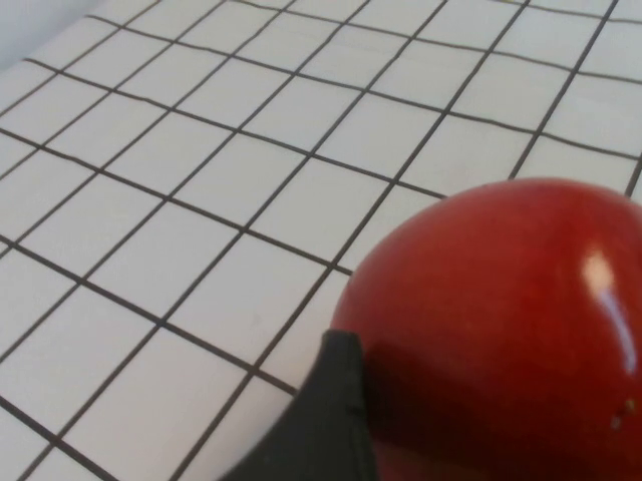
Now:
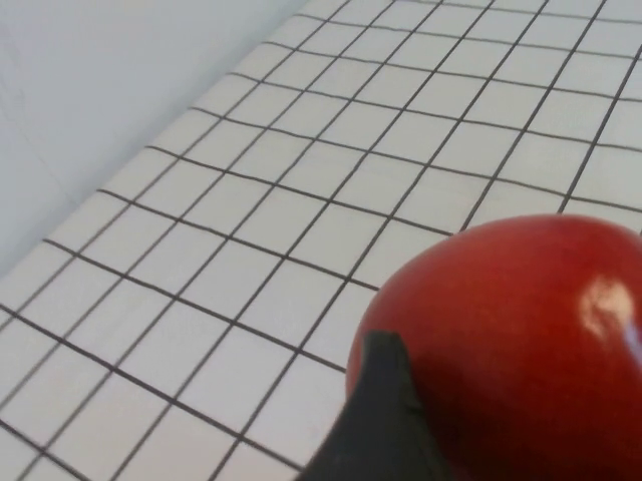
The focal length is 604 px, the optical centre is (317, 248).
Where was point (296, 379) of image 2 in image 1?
[232, 263]
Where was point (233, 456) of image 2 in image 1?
[145, 348]
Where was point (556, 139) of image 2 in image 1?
[556, 13]
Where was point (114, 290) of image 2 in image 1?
[18, 163]
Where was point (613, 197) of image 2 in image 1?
[622, 72]
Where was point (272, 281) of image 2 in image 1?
[211, 156]
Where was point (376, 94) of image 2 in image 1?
out of view
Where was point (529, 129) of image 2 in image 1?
[525, 2]
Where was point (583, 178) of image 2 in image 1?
[587, 52]
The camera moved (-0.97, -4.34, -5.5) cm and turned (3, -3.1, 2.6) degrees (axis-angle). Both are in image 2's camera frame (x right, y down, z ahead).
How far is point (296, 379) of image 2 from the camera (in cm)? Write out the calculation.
Match in image 1: (232, 263)
Lens distortion: small
Corrected for the turn = (232, 263) rotated by (-3, 3.1, -2.6) degrees = (266, 298)
Shift in y = 298 - 379 = -81 px
Pixels from centre = 298 - 248 = 50 px
Depth = (focal length × move down - pixels from centre × move ahead) / shift = (604 × (-4.34) - 50 × (-5.5)) / (-81) = (-2621.36 - (-275)) / (-81) = -2346.36 / (-81) = 29.0 cm
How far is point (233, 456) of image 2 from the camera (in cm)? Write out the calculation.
Match in image 1: (145, 348)
Lens distortion: small
Corrected for the turn = (145, 348) rotated by (-3, 3.1, -2.6) degrees = (184, 386)
Shift in y = 386 - 456 = -70 px
Pixels from centre = 386 - 248 = 138 px
Depth = (focal length × move down - pixels from centre × move ahead) / shift = (604 × (-4.34) - 138 × (-5.5)) / (-70) = (-2621.36 - (-759)) / (-70) = -1862.36 / (-70) = 26.6 cm
